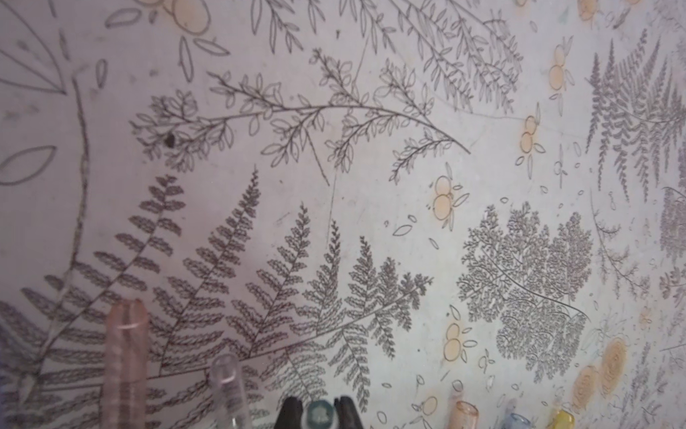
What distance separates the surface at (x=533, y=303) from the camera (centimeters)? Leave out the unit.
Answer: 18.2
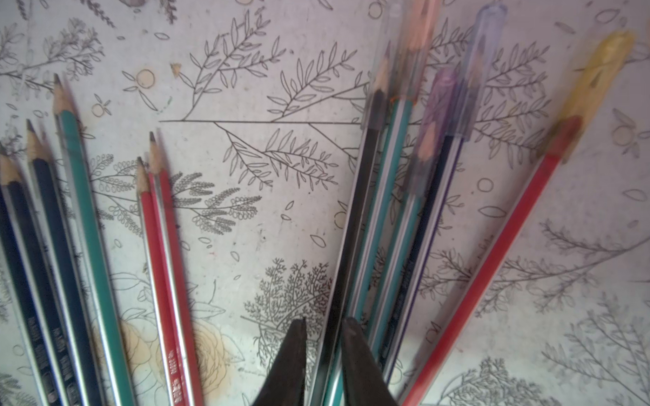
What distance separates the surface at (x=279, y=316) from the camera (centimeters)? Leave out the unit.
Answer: 11.3
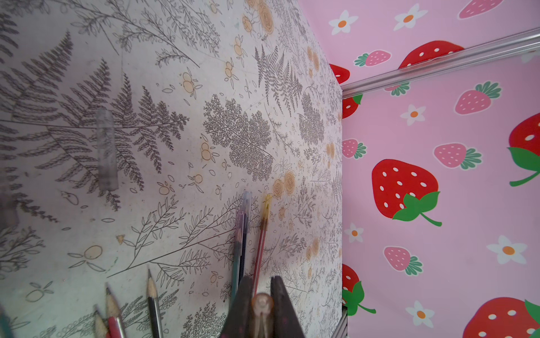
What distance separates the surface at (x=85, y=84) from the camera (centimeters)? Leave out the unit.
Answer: 11.5
